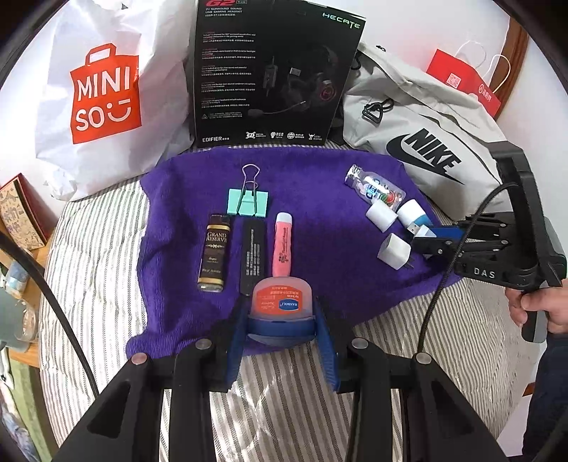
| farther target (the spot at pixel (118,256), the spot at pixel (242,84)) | The spot at pixel (242,84). |
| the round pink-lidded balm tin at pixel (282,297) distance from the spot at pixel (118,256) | 19.1 cm. |
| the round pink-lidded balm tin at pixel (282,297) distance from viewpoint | 11.1 cm. |
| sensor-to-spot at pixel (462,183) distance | 25.1 cm. |
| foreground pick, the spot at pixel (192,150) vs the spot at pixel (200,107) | The spot at pixel (200,107). |
